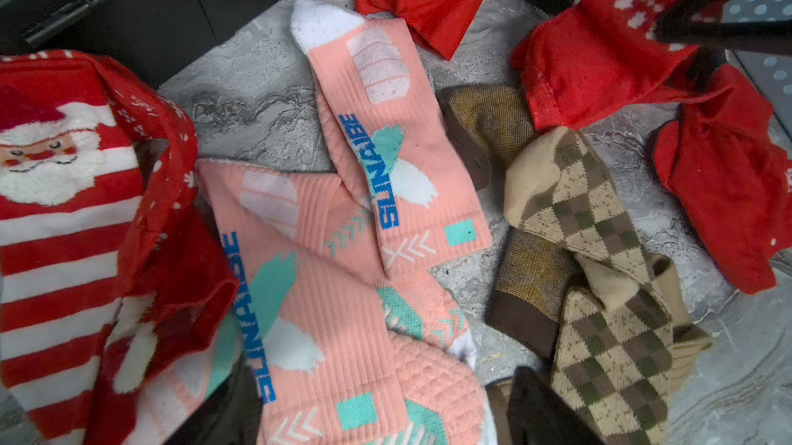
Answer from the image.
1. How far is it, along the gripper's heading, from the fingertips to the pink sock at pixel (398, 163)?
15.9 cm
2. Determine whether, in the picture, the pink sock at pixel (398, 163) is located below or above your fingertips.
above
